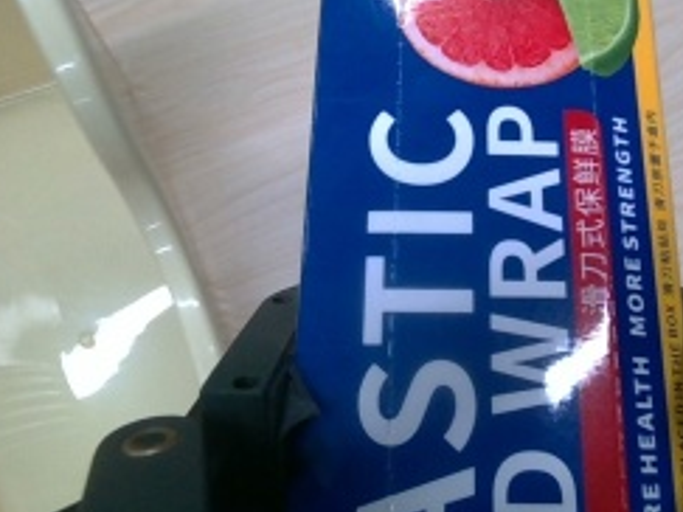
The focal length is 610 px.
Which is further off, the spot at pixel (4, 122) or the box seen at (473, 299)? the spot at pixel (4, 122)
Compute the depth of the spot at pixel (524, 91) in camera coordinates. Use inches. 3.6 inches
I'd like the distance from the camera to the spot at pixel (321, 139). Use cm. 9.3 centimeters
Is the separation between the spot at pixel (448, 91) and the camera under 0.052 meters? nope
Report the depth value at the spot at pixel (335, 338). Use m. 0.084 meters
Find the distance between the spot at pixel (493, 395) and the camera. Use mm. 79 millimeters
